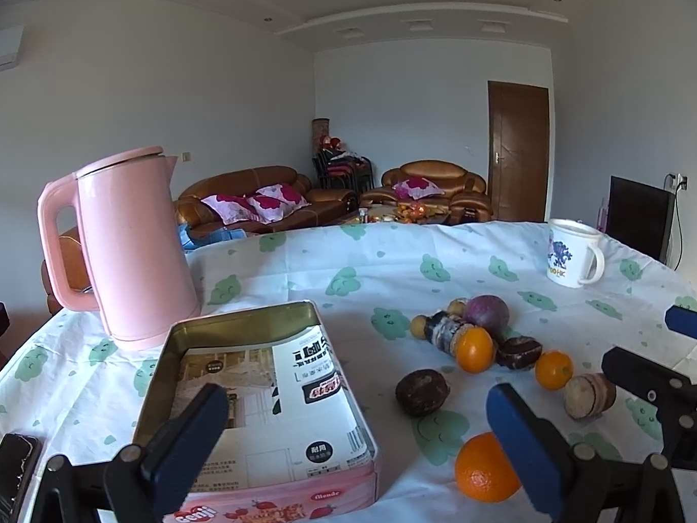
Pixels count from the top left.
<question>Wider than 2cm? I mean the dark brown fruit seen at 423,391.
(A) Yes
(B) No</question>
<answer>A</answer>
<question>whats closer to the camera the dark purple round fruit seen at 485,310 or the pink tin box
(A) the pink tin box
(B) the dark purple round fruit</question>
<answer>A</answer>
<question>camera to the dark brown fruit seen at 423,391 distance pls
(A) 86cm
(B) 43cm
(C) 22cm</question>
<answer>C</answer>
